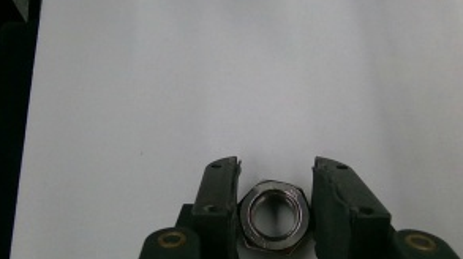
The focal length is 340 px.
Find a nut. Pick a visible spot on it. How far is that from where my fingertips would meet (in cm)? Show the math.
Where the fingertips would meet: pixel (268, 179), depth ≈ 11.2 cm
Nut: pixel (271, 195), depth ≈ 9.3 cm
Forward = object depth − fingertip depth = 9.3 − 11.2 = -1.9 cm
Right of the fingertips ≈ -0.1 cm
Down from the fingertips ≈ 0.3 cm
Total distance = √(forward² + right² + down²) = √((-1.9)² + (-0.1)² + 0.3²) = 1.9 cm
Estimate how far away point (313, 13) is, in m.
0.14
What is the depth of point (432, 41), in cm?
13.4
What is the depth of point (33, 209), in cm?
12.0
